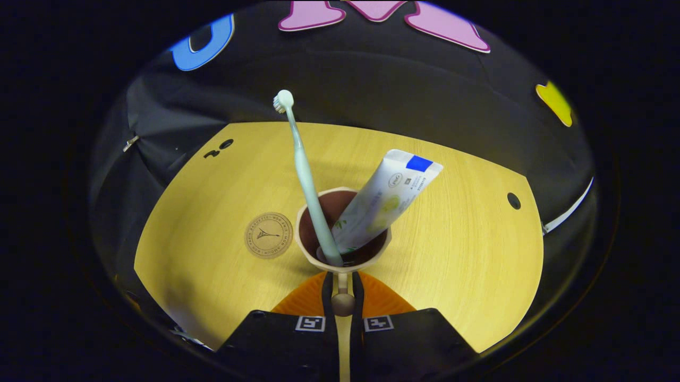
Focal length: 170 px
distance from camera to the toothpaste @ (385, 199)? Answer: It's roughly 3.9 in from the lens.
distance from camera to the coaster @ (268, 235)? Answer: It's roughly 10.3 in from the lens.
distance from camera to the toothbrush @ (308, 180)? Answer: It's roughly 5.3 in from the lens.
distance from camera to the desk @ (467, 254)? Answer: It's roughly 8.3 in from the lens.
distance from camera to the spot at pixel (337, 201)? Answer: It's roughly 6.1 in from the lens.
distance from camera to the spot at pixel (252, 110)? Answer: It's roughly 16.7 in from the lens.
